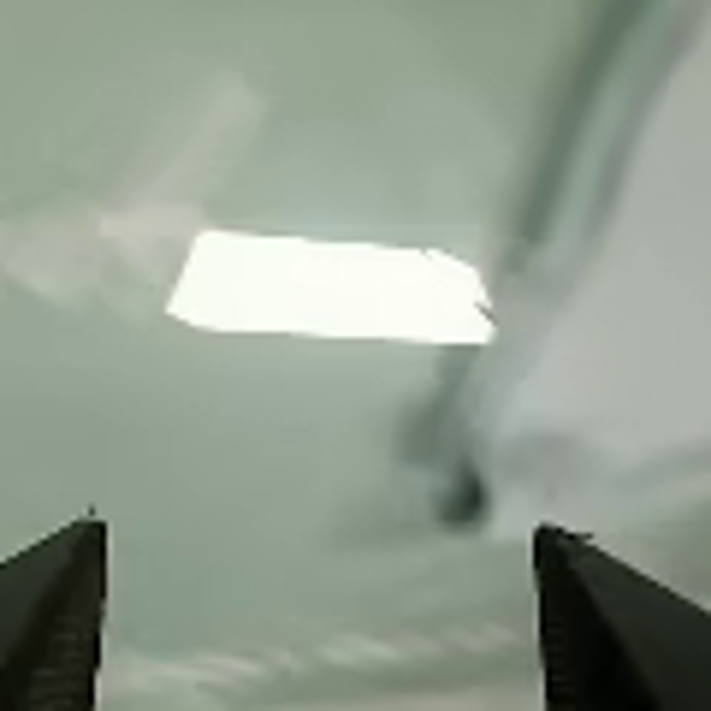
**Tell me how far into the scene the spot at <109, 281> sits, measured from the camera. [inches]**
9.1 in.

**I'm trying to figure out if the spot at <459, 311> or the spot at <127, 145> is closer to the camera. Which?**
The spot at <127, 145>.

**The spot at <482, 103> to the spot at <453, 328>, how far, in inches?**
1.9 in.

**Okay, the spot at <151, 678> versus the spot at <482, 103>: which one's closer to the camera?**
The spot at <482, 103>.

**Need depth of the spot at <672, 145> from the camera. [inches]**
10.3 in.

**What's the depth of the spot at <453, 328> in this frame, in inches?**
10.6 in.

